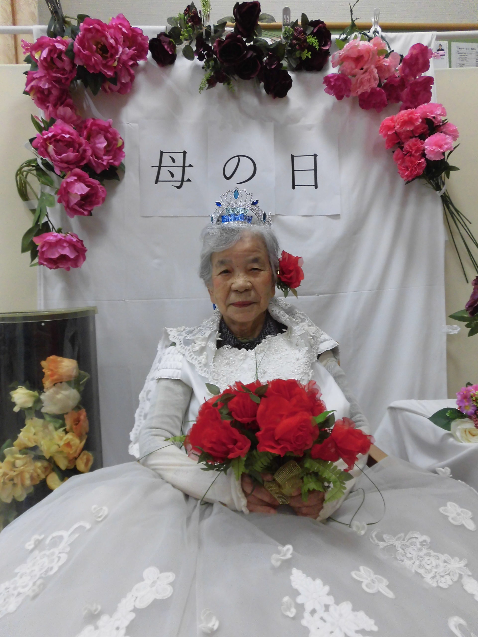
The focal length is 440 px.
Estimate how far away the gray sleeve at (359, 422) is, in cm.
93.5
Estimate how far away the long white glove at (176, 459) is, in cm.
91.5
